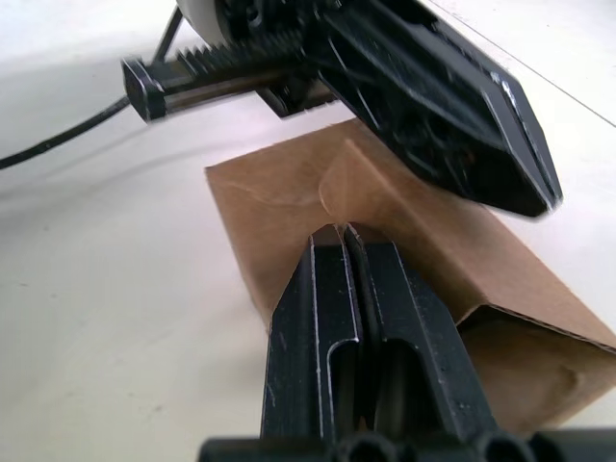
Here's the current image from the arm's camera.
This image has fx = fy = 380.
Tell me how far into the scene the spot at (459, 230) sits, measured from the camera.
Approximately 89 mm.

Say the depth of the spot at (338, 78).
Approximately 95 mm.

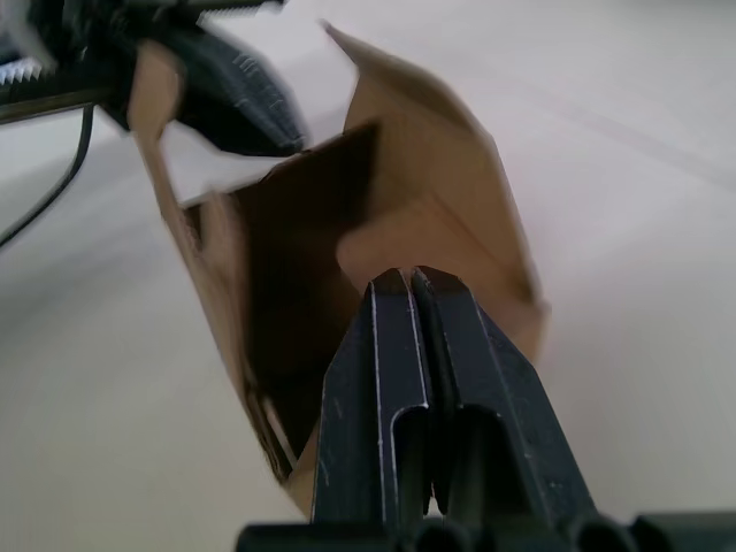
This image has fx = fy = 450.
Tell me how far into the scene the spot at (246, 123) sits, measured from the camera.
Approximately 134 mm.

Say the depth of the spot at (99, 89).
Approximately 146 mm.

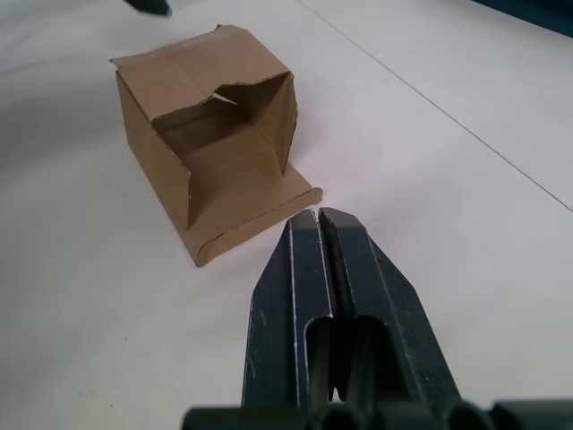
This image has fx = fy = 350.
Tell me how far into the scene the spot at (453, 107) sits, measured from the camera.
Approximately 316 mm.

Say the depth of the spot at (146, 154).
Approximately 232 mm.

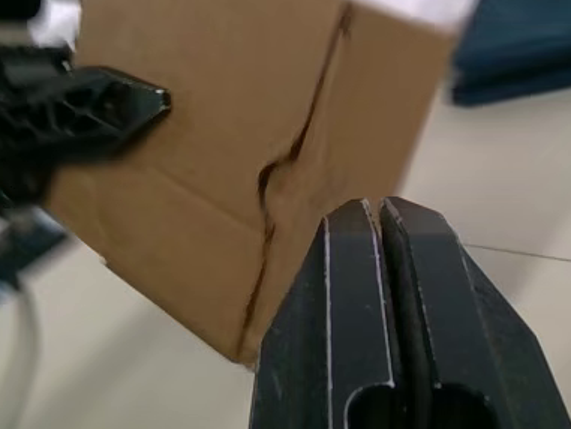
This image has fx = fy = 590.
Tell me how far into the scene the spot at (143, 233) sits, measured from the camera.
Approximately 180 mm.

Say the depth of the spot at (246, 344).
Approximately 162 mm.

